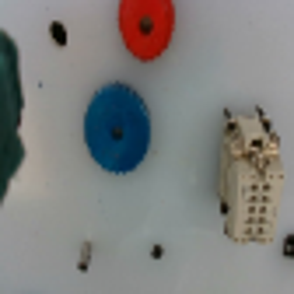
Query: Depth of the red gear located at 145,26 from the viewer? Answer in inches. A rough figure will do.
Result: approximately 11 inches
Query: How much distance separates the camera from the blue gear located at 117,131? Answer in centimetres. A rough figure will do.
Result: approximately 33 centimetres
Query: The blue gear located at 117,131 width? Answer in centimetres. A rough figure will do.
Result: approximately 8 centimetres
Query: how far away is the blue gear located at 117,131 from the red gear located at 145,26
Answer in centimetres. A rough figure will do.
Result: approximately 13 centimetres
